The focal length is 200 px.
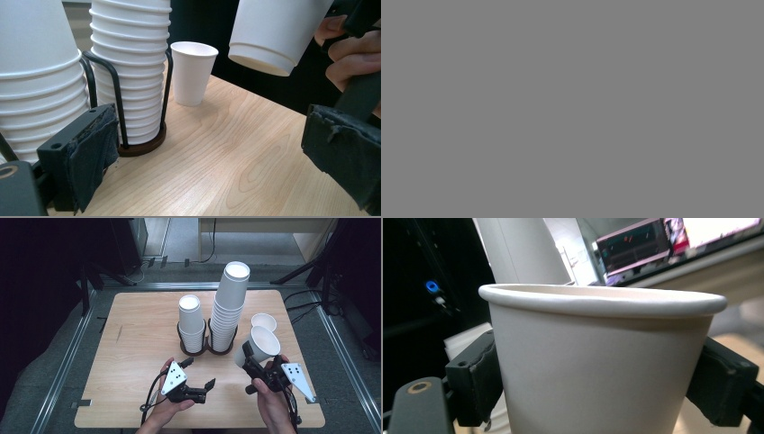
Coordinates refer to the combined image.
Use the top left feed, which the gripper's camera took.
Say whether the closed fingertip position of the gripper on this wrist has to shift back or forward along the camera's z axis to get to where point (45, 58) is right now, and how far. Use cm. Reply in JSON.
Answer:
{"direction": "forward", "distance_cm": 2.7}

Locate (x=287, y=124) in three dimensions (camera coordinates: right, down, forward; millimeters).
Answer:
(192, 33, 383)

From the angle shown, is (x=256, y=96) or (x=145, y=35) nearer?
(x=145, y=35)

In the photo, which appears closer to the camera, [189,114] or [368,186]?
[368,186]

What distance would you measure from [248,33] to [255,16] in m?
0.013

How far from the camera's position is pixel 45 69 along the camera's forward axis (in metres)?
0.142

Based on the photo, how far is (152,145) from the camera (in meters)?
0.273

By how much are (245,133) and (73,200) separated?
0.309 m

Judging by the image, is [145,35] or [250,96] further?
[250,96]

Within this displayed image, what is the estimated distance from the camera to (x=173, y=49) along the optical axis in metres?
0.345

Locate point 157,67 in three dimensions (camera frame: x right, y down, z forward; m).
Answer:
(-0.039, -0.047, 0.229)

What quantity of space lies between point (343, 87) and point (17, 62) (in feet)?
0.826

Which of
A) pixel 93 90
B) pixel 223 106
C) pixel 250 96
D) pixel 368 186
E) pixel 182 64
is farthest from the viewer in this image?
pixel 250 96

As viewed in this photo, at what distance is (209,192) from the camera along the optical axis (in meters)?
0.233

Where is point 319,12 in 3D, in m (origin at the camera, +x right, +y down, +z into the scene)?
(0.098, -0.072, 0.147)

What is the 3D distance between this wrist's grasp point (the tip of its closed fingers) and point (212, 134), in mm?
219

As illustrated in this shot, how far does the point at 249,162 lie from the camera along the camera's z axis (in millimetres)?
283

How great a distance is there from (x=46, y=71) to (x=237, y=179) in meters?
0.235

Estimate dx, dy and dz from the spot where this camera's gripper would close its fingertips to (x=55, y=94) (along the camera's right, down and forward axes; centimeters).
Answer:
(-11.7, -1.9, 4.1)

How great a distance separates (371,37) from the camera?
0.144m

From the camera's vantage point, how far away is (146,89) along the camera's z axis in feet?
0.763

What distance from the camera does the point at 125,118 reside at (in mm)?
240

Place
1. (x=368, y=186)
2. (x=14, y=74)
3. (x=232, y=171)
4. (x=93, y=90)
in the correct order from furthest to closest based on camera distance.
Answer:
(x=232, y=171)
(x=93, y=90)
(x=14, y=74)
(x=368, y=186)

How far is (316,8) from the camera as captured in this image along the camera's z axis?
5.69 inches

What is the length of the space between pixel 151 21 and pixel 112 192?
18.9 cm

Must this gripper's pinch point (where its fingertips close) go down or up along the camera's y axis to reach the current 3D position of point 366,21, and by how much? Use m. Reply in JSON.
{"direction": "up", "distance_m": 0.064}

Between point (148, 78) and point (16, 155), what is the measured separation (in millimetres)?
138
